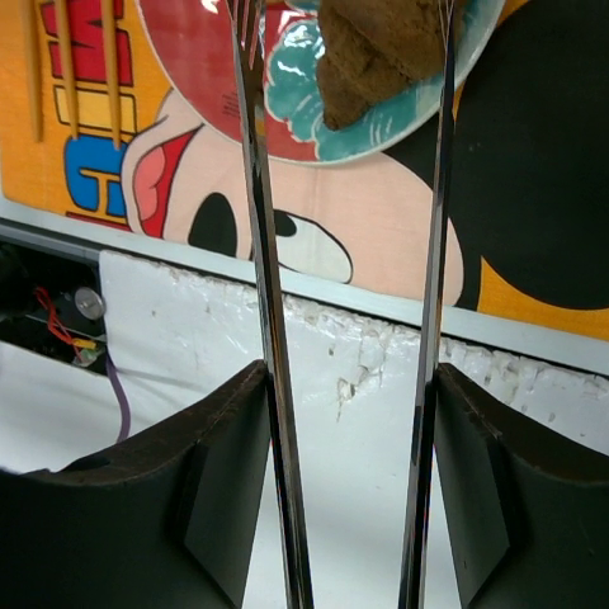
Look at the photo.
the plate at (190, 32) separation from fingertips = 25.1 cm.
